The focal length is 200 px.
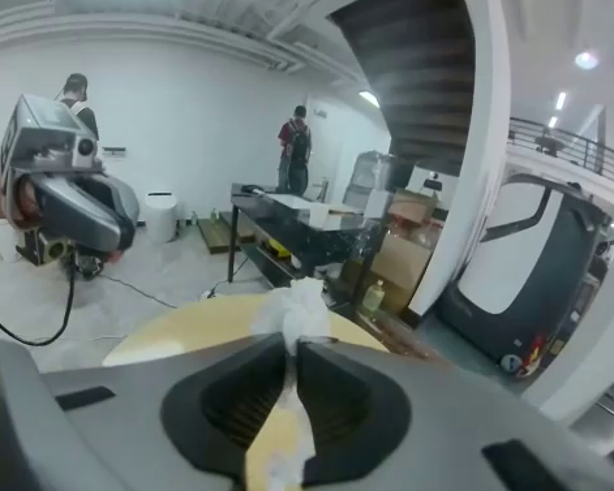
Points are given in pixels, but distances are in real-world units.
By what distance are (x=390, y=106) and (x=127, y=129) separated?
11.100 ft

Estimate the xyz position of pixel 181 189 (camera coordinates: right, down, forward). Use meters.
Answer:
(-1.749, -0.787, 2.400)

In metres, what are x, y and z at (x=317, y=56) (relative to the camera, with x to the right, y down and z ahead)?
(0.204, -2.590, 2.084)

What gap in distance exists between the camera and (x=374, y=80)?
6.336ft

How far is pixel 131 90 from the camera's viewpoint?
4.809 ft

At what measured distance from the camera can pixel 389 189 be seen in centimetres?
202.7

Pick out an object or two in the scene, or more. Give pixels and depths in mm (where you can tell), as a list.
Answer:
- black workbench (301, 225): 751 mm
- table (185, 330): 356 mm
- crumpled white tissue (293, 313)

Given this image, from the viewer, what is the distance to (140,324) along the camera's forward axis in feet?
3.328

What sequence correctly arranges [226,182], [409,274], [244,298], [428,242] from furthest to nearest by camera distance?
[226,182], [428,242], [409,274], [244,298]

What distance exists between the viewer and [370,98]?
10.028 ft

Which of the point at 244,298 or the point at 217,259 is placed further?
the point at 217,259

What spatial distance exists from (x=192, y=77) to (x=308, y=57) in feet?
5.255

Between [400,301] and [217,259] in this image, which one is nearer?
[400,301]

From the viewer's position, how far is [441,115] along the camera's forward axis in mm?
1817

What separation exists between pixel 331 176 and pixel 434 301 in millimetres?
3375

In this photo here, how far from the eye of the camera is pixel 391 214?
5.274 ft

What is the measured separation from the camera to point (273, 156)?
3066 millimetres

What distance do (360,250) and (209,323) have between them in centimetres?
71.2
